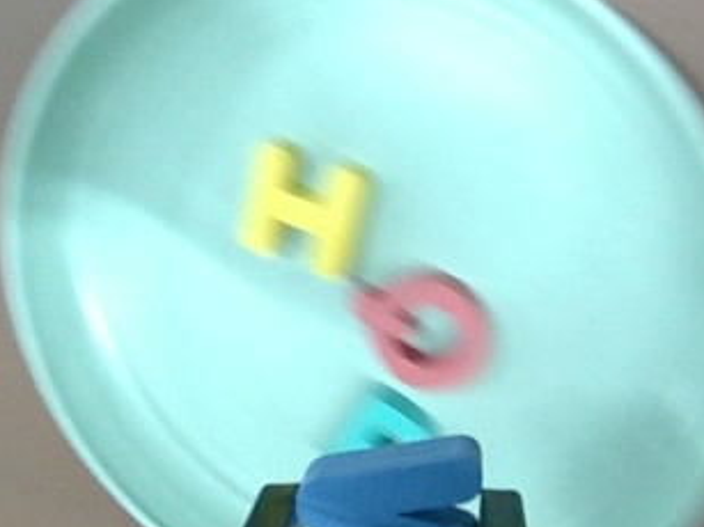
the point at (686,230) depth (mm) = 207
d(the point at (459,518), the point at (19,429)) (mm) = 213
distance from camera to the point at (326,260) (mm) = 241
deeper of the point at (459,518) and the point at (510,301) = point at (510,301)
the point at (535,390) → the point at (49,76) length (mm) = 152
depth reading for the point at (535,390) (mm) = 243
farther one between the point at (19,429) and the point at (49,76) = point at (19,429)
